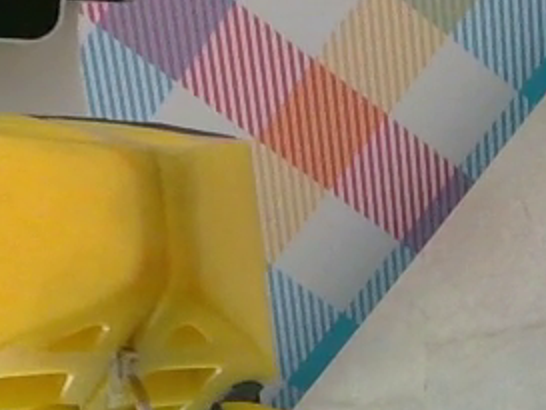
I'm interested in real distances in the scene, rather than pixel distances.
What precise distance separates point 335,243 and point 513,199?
0.568 feet

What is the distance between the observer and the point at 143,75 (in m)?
0.68

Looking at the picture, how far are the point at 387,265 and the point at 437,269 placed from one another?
103 millimetres

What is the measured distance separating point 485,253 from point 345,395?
0.16 m

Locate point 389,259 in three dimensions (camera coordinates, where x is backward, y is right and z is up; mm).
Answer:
(-778, 106, -50)

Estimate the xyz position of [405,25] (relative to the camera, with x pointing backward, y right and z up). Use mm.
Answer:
(-719, 115, 161)

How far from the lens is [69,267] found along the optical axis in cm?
7.8

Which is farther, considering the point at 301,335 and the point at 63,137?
the point at 301,335

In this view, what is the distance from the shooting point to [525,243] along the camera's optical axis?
0.61 metres

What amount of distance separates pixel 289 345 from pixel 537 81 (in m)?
0.34

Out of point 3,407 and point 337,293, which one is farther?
point 337,293

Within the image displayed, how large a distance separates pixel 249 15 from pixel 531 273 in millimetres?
305

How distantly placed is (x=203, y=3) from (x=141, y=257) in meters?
0.62

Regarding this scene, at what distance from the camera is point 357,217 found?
759 mm

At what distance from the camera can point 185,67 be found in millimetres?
682

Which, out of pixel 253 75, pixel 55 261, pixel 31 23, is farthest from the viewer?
pixel 253 75

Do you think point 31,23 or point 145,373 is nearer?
point 145,373

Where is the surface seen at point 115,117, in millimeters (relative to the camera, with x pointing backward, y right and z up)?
(-679, -139, 77)

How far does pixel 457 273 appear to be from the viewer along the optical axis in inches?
25.74

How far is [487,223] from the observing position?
26.02 inches

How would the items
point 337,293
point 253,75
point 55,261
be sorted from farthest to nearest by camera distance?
point 337,293
point 253,75
point 55,261

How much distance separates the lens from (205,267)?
0.266 ft

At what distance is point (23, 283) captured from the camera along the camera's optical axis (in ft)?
0.26
